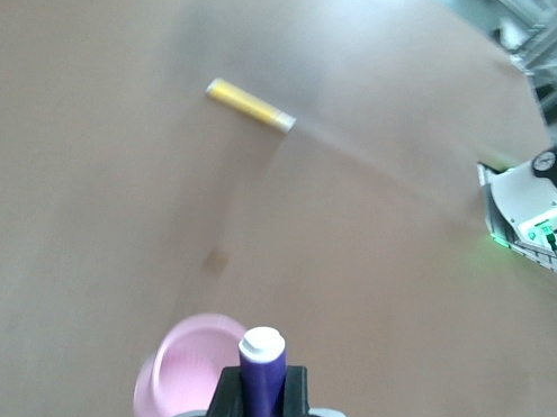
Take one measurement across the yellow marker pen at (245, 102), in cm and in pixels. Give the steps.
Actual span ≈ 13.5 cm
Edge pixels: (209, 84), (291, 125)
Span in the image = √((291 - 209)² + (125 - 84)²) = 92 px
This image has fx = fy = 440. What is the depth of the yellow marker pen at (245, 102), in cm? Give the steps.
Distance from the camera = focal length · actual span / span in the image = 440 · 13.5 / 92 = 64.6 cm
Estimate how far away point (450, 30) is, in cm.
117.0
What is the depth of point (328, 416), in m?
0.13
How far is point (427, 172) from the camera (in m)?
0.79
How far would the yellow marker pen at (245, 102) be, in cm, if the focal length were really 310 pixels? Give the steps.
Distance from the camera = focal length · actual span / span in the image = 310 · 13.5 / 92 = 45.5 cm
